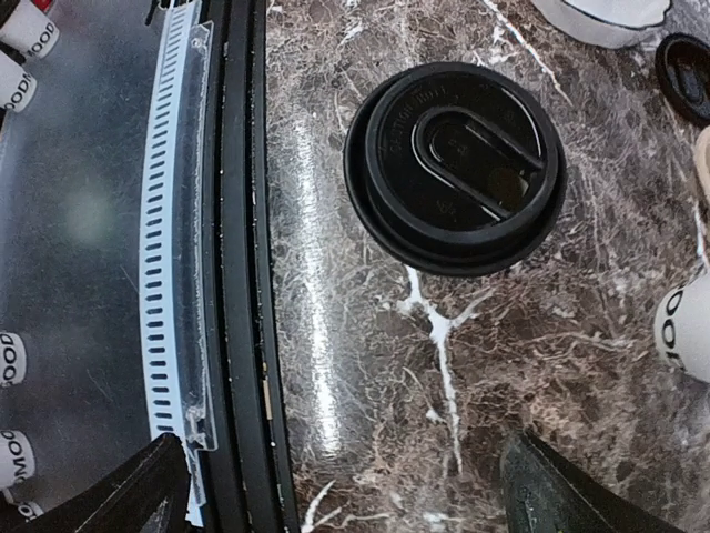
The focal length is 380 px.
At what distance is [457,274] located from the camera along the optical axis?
0.13m

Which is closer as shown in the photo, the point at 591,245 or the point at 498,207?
the point at 498,207

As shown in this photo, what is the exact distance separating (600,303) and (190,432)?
315 mm

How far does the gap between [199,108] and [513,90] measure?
280 millimetres

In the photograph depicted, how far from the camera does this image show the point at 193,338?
0.28 meters

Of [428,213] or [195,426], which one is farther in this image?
[195,426]

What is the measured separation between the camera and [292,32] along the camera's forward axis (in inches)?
11.85

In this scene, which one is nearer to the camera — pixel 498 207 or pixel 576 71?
pixel 498 207

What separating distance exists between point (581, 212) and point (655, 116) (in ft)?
0.40

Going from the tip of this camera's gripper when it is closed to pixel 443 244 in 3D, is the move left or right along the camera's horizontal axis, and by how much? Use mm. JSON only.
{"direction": "right", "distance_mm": 32}

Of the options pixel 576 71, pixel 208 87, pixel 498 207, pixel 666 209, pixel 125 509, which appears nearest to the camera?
pixel 125 509

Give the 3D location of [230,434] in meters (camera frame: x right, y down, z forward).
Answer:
(-0.087, 0.126, 0.260)

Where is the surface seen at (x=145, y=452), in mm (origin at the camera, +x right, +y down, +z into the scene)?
(-50, 46, 79)

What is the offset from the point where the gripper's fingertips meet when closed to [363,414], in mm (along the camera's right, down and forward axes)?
(12, 47, 148)

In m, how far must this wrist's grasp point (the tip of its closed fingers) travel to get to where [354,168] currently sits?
0.10

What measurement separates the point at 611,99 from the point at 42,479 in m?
0.69

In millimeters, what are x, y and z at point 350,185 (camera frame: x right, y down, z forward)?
(2, -31, 142)

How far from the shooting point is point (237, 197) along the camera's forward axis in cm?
28.6

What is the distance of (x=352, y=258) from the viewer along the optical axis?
25.8cm

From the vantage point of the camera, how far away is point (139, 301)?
29.2cm

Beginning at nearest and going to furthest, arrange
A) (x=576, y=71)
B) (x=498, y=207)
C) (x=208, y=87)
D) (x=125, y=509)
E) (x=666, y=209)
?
(x=125, y=509)
(x=498, y=207)
(x=666, y=209)
(x=576, y=71)
(x=208, y=87)

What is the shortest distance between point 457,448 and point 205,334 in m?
0.20

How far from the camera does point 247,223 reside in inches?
11.12

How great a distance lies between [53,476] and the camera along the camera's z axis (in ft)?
0.97

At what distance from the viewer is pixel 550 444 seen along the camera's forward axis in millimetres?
209

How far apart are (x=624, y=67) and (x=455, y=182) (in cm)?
26.2

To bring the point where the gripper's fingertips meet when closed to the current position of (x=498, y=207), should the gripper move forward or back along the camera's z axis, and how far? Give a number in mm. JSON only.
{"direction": "forward", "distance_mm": 26}
